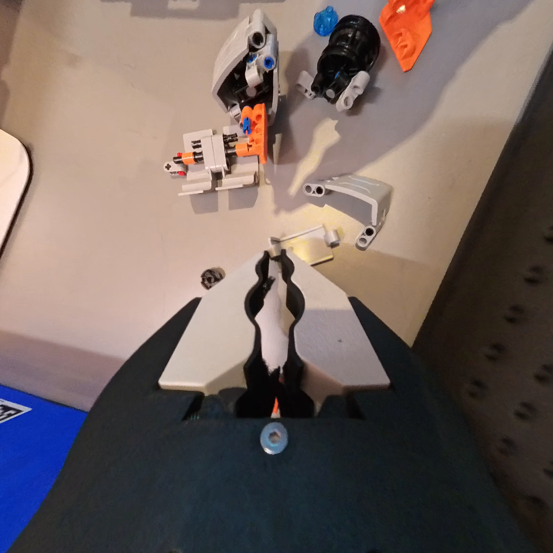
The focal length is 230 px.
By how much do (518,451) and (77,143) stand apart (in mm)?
364

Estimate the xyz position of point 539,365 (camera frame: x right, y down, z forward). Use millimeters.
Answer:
(133, 45, 118)

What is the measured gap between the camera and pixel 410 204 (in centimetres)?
14.7

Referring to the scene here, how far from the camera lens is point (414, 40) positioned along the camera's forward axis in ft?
0.47

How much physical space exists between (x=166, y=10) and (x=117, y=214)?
0.16 metres

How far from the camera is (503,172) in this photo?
128 mm

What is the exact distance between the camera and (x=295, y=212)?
6.37 inches

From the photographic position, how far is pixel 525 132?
125mm

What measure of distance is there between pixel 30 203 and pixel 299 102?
244mm

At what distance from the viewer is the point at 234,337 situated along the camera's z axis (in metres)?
0.08

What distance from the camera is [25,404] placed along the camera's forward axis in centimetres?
19.3

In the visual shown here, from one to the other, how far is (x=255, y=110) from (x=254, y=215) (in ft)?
0.20

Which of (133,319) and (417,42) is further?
(133,319)

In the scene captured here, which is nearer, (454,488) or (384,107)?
(454,488)

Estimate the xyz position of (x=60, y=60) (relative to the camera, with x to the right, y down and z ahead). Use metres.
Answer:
(-0.184, -0.184, 0.197)

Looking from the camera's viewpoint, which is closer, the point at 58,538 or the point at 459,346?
the point at 58,538

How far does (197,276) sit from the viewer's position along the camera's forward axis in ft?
0.58

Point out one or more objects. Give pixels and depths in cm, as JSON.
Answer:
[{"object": "curved grey panel", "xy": [359, 194], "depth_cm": 13.1}, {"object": "grey-orange brick assembly", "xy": [221, 155], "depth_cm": 15.8}, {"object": "black perforated mat", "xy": [493, 299], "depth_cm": 12.2}, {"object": "grey shell assembly", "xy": [248, 68], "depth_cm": 12.4}, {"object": "black cylinder assembly", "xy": [344, 60], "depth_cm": 12.9}, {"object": "grey table", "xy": [104, 239], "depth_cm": 19.2}]
